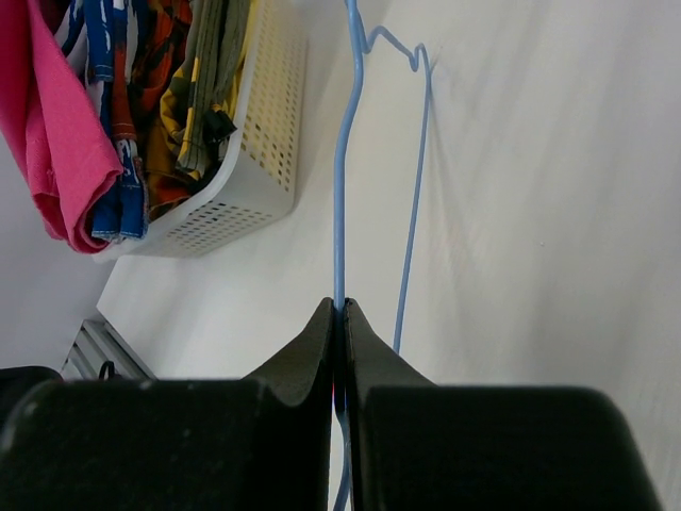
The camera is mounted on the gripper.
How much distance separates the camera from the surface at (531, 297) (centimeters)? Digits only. 24.2
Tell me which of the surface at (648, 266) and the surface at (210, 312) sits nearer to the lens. surface at (648, 266)
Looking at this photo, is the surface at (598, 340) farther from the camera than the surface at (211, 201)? No.
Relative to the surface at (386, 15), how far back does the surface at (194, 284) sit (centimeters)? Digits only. 7.3
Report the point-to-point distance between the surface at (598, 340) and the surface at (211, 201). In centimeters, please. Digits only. 30.3
